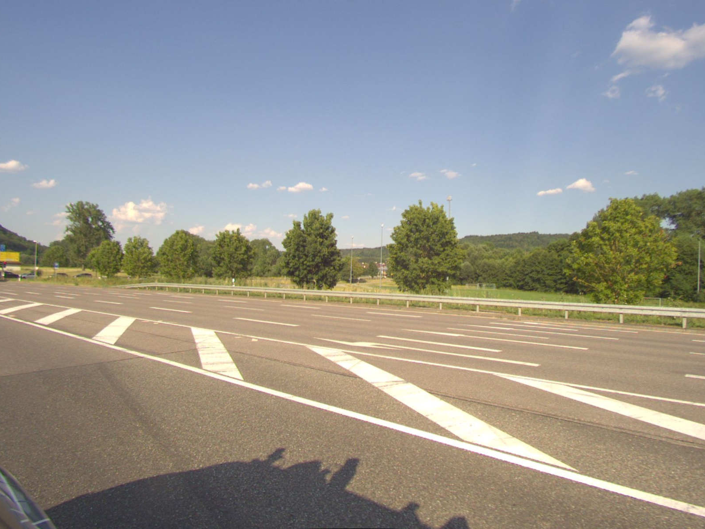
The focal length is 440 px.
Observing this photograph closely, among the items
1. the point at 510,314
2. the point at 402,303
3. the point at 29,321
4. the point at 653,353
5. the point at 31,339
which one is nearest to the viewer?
the point at 31,339

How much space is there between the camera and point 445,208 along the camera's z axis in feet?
123

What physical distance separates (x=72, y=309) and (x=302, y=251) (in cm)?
3427

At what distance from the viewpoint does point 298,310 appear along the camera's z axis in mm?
16091

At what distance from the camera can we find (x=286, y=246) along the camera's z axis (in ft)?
153

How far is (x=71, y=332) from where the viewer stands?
899cm

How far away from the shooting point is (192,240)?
6905cm

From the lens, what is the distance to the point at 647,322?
15925 mm

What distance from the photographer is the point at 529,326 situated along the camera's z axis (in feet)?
43.8

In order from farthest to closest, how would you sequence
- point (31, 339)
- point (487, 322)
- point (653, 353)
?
point (487, 322)
point (653, 353)
point (31, 339)

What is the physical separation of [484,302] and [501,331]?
38.2 feet

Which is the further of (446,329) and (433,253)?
(433,253)

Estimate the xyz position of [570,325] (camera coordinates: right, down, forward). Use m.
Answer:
(7.23, 1.96, 14.57)

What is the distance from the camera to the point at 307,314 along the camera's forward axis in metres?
14.3

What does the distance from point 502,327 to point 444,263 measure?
24.7m

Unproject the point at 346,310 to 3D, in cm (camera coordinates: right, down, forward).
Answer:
(-22, 174, 1711)

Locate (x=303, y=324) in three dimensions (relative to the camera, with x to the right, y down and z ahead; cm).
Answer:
(-126, 149, 1129)

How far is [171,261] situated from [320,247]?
109 ft

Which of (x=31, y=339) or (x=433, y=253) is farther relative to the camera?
(x=433, y=253)

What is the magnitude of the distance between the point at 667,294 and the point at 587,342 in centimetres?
1242

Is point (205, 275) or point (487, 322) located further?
point (205, 275)

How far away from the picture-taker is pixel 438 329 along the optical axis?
11.4 metres

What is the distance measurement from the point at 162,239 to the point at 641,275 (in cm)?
6399
